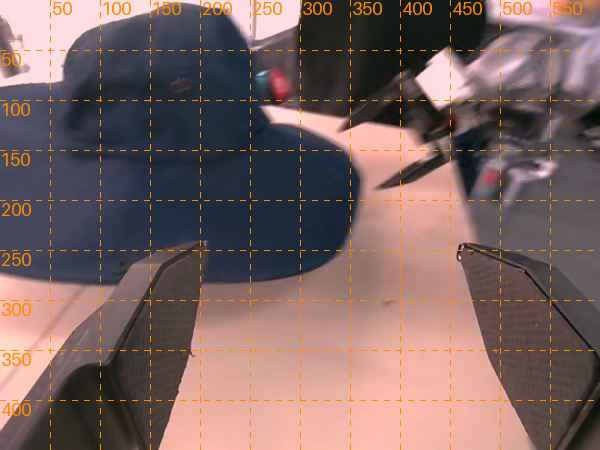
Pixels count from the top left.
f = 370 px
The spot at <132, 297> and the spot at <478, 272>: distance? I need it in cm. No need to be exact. Looks like 8 centimetres.
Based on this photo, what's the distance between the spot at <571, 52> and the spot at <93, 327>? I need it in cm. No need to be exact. Close to 45 centimetres.
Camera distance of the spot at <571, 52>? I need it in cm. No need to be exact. It's 34 centimetres away.
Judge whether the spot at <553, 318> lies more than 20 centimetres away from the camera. no
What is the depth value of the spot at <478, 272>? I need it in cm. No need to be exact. It's about 9 centimetres away.
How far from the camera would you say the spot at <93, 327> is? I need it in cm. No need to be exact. The camera is 6 centimetres from the spot at <93, 327>.
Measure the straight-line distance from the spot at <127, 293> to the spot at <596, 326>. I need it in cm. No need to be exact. Around 8 centimetres.
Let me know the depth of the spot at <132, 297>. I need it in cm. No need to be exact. 7 centimetres from the camera.
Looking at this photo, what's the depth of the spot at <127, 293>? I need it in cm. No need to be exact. 7 centimetres.
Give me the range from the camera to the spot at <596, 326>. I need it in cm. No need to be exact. Around 6 centimetres.
